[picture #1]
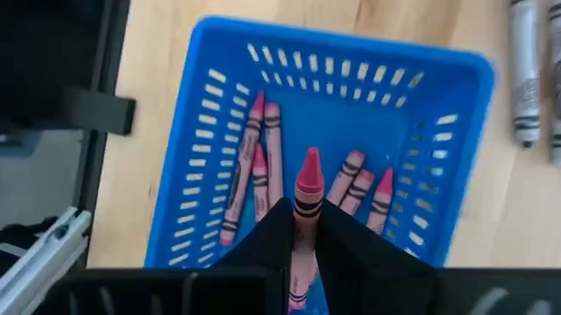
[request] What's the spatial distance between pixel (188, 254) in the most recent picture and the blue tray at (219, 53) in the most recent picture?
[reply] 10.1 centimeters
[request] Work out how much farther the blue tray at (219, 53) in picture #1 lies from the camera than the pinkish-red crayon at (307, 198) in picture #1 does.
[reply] 4.0 centimeters
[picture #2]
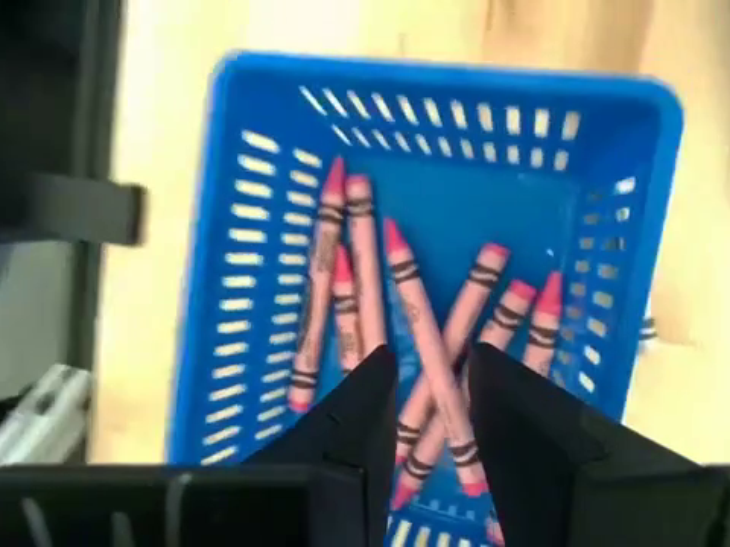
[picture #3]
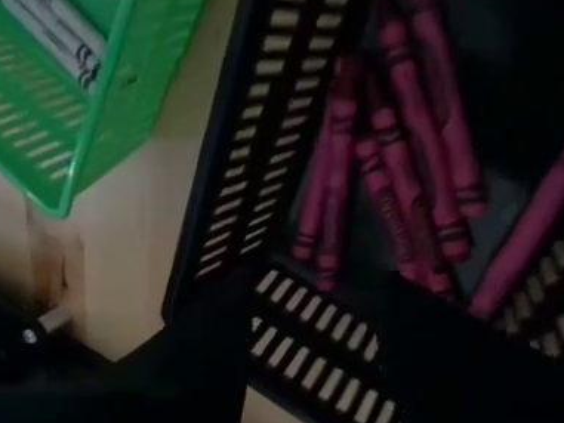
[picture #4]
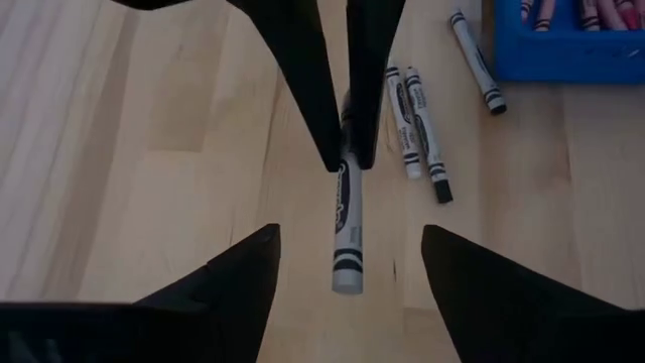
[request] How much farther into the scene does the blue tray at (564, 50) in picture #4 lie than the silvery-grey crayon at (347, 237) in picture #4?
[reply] 6.5 centimeters
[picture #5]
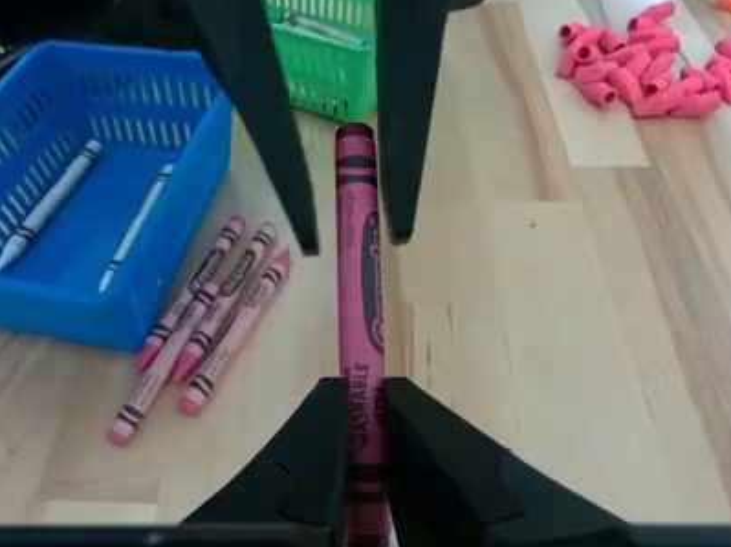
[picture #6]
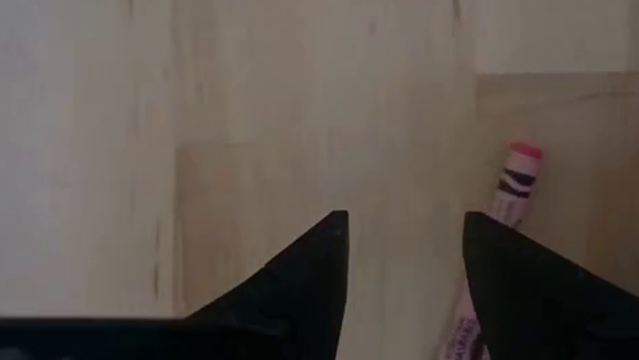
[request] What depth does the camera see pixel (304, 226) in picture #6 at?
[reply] 13.7 centimeters
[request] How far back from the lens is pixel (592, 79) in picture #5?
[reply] 36.4 centimeters
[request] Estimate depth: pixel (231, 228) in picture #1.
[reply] 16.7 centimeters
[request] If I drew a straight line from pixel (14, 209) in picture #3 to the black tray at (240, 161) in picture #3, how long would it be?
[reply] 20.6 centimeters
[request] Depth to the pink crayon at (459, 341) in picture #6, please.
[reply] 12.5 centimeters
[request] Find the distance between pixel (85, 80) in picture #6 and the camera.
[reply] 14.9 centimeters
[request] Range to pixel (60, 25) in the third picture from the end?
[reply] 27.0 centimeters
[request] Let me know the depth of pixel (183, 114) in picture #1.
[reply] 12.0 centimeters
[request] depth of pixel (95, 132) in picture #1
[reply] 19.6 centimeters
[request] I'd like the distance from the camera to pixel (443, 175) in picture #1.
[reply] 10.5 centimeters
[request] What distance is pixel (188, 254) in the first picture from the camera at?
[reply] 14.7 centimeters
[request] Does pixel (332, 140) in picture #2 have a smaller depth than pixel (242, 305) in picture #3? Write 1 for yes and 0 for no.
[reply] 0
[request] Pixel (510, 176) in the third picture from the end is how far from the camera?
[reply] 18.9 centimeters
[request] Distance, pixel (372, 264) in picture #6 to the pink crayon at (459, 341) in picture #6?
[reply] 3.3 centimeters
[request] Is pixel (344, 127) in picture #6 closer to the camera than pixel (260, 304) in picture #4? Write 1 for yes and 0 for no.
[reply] 0
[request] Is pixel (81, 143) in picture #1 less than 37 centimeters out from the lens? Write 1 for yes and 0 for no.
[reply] 1
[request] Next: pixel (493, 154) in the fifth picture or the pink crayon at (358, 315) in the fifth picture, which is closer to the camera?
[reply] the pink crayon at (358, 315) in the fifth picture
